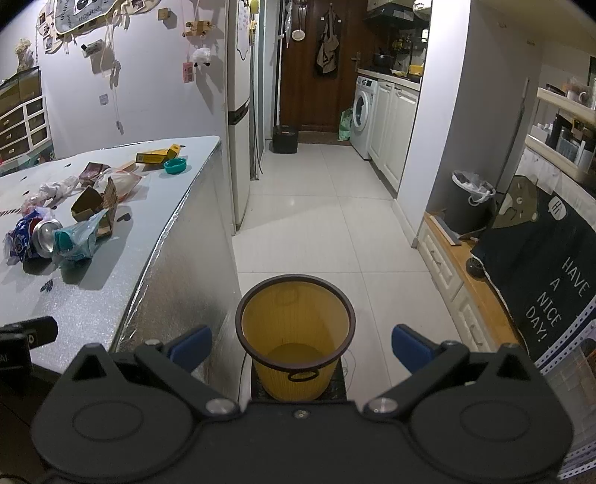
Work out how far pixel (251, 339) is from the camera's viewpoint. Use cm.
63.0 centimetres
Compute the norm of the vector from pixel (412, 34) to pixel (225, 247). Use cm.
292.8 centimetres
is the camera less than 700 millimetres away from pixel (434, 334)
no
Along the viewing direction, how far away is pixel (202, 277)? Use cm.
53.8 centimetres
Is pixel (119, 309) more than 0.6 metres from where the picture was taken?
no
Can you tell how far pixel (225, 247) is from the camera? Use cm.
71.8 centimetres
